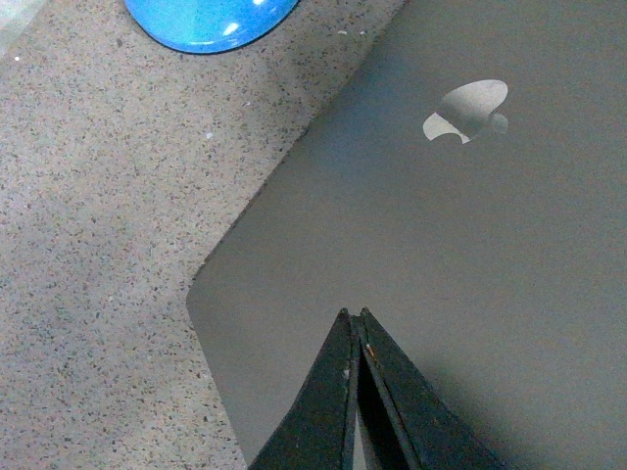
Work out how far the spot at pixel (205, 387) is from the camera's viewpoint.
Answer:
226 mm
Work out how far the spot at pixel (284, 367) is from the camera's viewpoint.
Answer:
215 mm
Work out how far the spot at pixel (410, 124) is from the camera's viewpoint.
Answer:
221 mm
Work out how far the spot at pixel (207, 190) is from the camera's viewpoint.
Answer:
245 mm
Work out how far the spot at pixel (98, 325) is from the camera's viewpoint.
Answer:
244 mm
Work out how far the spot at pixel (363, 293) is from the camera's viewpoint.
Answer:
208 mm
